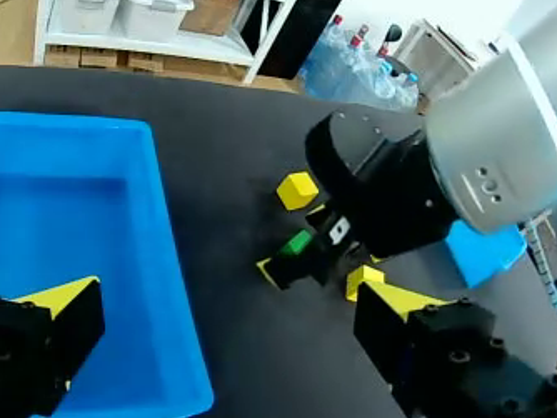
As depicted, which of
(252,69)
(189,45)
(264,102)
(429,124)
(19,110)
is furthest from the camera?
(252,69)

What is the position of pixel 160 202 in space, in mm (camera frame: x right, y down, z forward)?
(-83, -4, 240)

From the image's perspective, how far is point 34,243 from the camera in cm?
23.1

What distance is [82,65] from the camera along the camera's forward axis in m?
1.276

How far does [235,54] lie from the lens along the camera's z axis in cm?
165.7

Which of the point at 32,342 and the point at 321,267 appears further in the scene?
the point at 321,267

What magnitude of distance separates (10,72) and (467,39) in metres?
3.756

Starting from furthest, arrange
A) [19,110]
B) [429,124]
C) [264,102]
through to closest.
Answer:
[264,102], [19,110], [429,124]

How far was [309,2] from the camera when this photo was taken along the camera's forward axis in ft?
5.234

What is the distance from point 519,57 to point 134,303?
30.5 cm

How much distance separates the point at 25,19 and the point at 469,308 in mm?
1994

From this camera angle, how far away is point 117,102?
1.179 ft

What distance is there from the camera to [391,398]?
323mm

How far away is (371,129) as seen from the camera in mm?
265

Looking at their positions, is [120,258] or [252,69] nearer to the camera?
[120,258]

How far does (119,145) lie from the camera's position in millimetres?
272

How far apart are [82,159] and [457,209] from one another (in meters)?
0.287

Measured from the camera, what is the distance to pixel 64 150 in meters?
0.250

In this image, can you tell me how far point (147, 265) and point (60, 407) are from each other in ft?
0.430

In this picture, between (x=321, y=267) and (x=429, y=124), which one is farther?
(x=321, y=267)

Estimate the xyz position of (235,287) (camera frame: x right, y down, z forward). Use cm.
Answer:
(-3.7, 7.2, 31.4)

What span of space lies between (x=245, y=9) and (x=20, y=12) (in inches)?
49.93

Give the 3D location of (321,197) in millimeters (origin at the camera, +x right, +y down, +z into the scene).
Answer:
(54, -14, 444)
